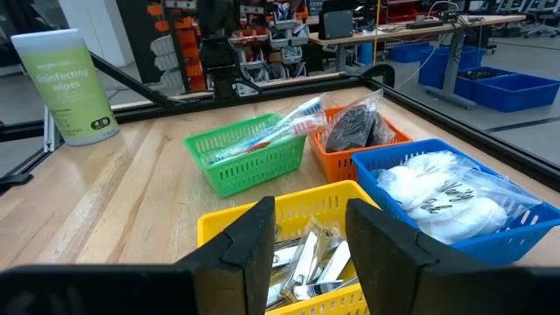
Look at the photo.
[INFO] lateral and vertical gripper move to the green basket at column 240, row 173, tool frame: Left 6.5 cm, down 9.7 cm.
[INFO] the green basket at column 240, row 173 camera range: 38.4 cm.
